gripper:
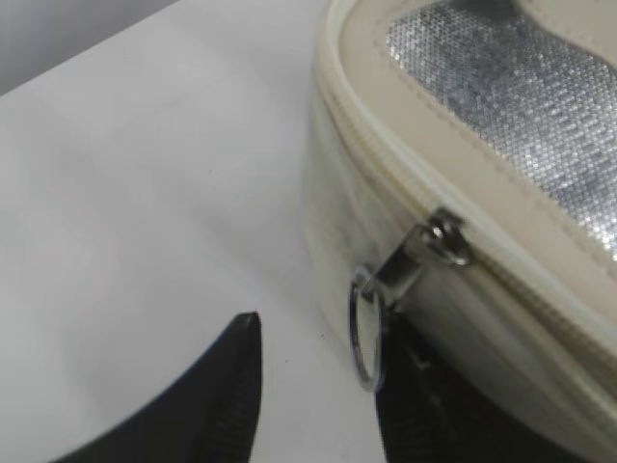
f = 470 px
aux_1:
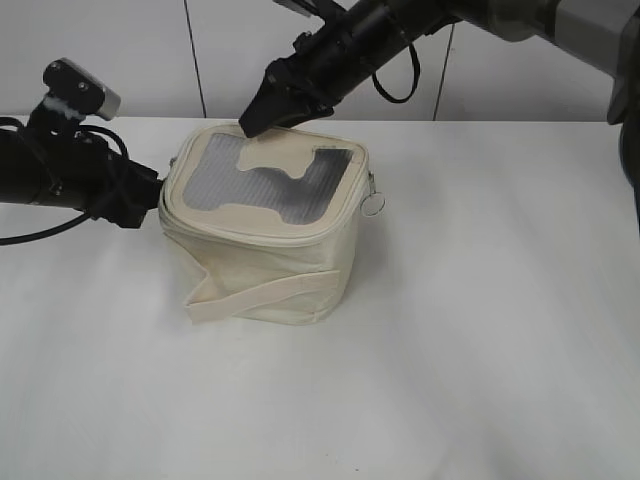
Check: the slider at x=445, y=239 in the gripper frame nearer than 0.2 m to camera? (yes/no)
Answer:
yes
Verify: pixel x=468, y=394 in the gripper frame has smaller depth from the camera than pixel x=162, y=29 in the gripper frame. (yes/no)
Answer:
yes
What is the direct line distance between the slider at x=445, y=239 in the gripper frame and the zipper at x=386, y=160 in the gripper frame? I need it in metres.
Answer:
0.020
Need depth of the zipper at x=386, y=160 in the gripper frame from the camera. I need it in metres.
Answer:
0.096
